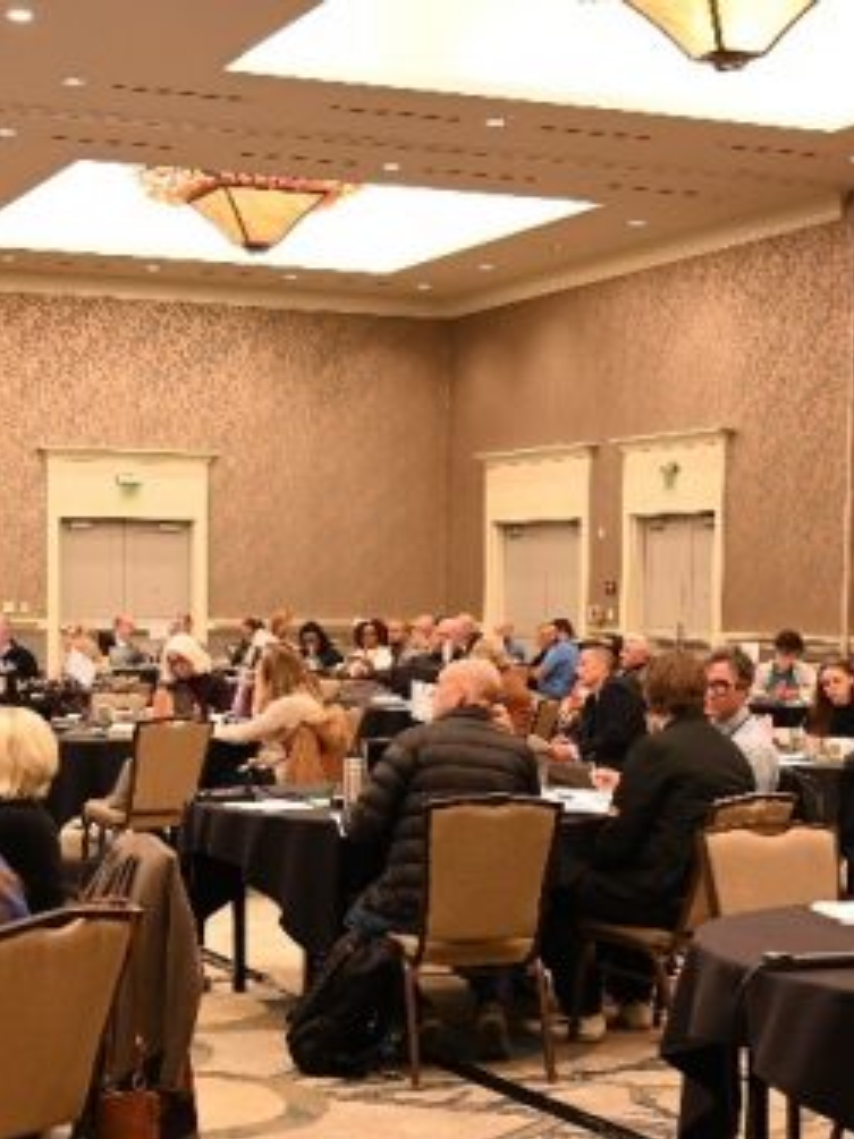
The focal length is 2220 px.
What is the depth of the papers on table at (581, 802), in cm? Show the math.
Opposite edges: (542, 797), (611, 800)
Actual span ≈ 26.5 cm
Span in pixels = √((611 − 542)² + (800 − 797)²) = 69 px
Depth = focal length × actual span / span in pixels = 2220 × 26.5 / 69 = 852.6 cm
